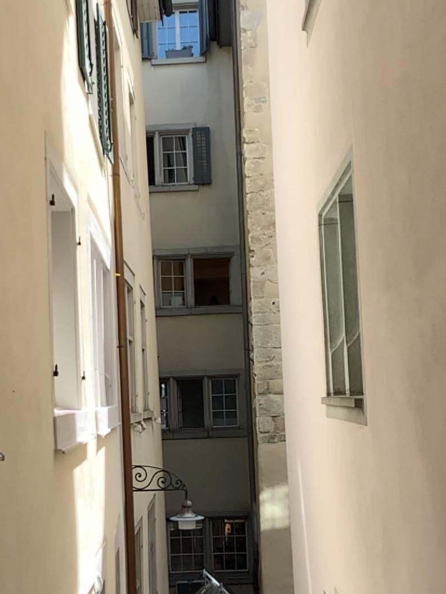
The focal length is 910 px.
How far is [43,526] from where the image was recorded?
3.91 meters

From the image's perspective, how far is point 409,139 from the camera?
3.44 m

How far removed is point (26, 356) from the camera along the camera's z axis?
12.1 ft

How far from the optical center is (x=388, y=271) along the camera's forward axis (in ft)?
13.0

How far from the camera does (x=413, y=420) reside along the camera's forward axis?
360 centimetres

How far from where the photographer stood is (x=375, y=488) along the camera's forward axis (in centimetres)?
448

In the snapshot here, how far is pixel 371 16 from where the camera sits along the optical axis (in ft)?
13.2

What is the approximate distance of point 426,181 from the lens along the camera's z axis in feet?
10.6

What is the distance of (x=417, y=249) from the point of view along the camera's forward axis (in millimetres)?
3413
